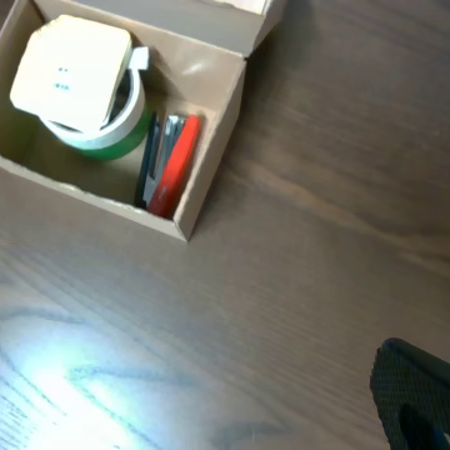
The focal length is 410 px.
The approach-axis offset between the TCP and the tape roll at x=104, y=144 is 26.4 centimeters.
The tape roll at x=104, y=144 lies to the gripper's left.
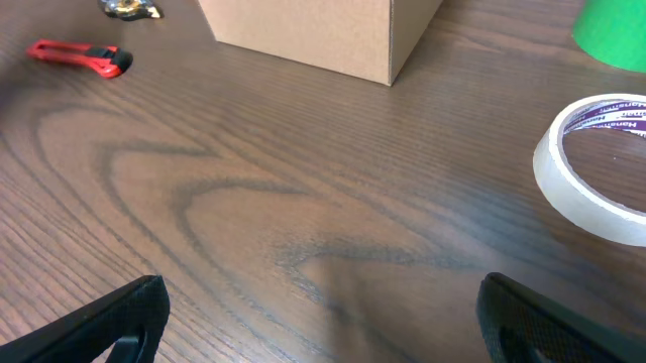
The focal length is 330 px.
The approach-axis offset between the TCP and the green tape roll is 18.1 centimeters.
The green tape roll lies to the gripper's right.
